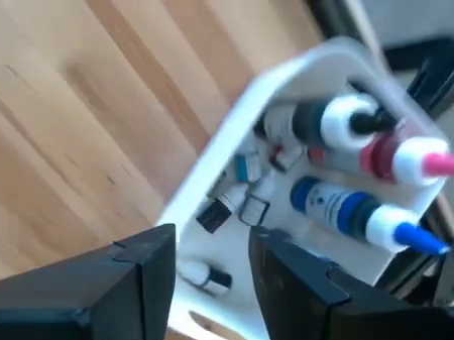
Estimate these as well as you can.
**Would you mind estimating how wide the bottle at <373, 222> is?**
I'd say 2.8 centimeters.

**I want to know how far the bottle at <373, 222> is from the camera.**
20.4 centimeters from the camera.

**Estimate depth: the white cap at <348, 104>.**
Approximately 19.3 centimeters.

